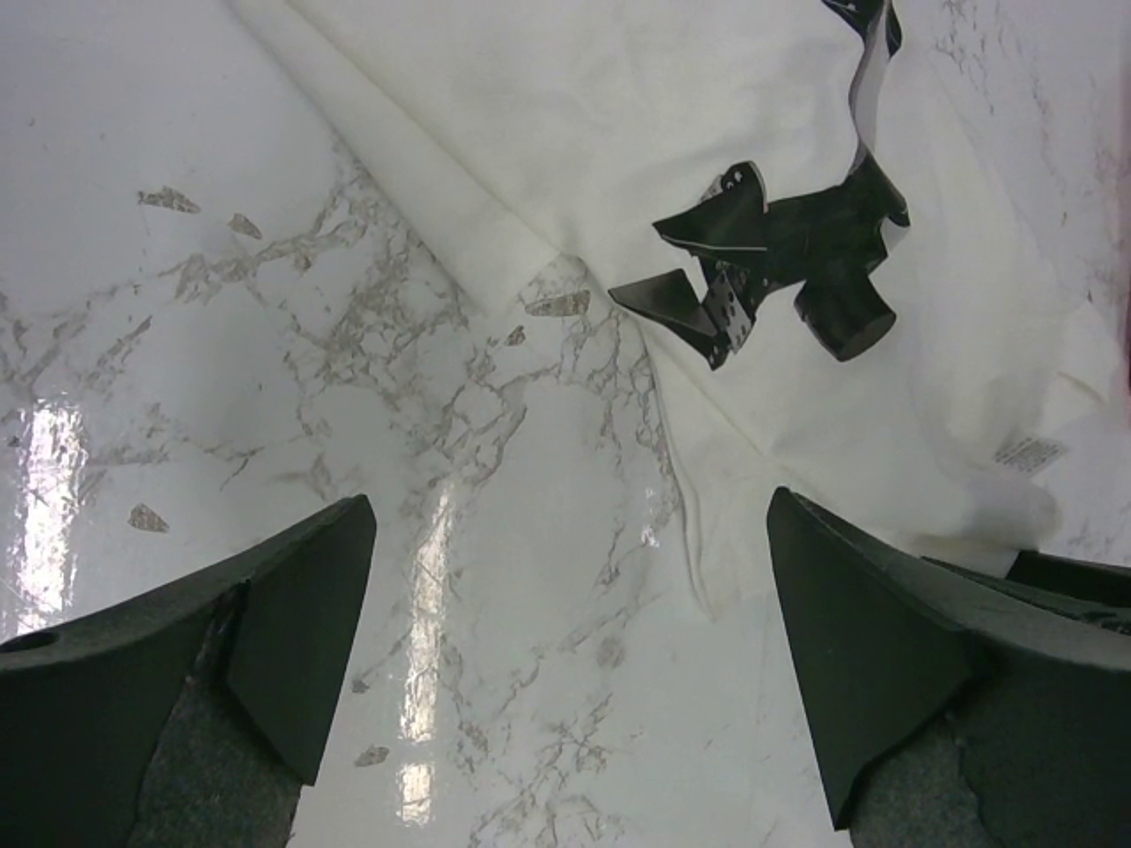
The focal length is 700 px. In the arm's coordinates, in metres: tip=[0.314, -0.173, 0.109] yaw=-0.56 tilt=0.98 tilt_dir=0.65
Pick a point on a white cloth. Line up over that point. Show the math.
White cloth: pixel (532, 131)
Going straight down, the gripper lands at: (438, 486)
Gap right in the image ≈ 0.033 m
Gap up in the image ≈ 0.126 m
Image right, in the arm's axes = (cos(yaw), sin(yaw)) = (cos(-0.56), sin(-0.56)) = (0.847, -0.531)
Image up, in the arm's axes = (-sin(yaw), cos(yaw)) = (0.531, 0.847)
Move = gap right · image right + gap up · image up = 0.033 · (0.847, -0.531) + 0.126 · (0.531, 0.847) = (0.095, 0.089) m
Target = tip + move = (0.314, -0.173) + (0.095, 0.089) = (0.409, -0.084) m
Distance to move = √(0.095² + 0.089²) = 0.130 m
Lined up already (within 0.02 m)? 0.130 ≥ 0.02, so no
